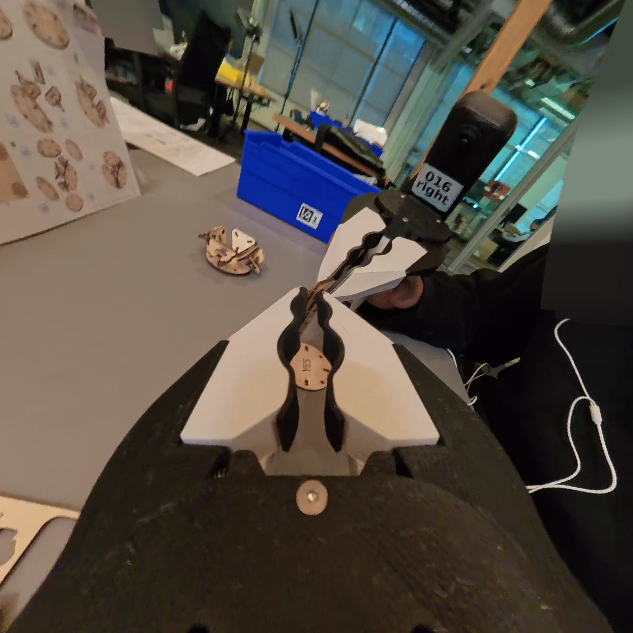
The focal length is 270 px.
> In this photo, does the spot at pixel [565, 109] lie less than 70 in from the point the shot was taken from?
Nope.
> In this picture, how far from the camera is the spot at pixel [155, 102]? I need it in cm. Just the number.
169.9
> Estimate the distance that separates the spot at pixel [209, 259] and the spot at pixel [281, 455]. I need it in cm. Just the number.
21.4
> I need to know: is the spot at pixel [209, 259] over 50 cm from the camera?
Nope.
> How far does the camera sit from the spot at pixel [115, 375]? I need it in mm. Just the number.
167
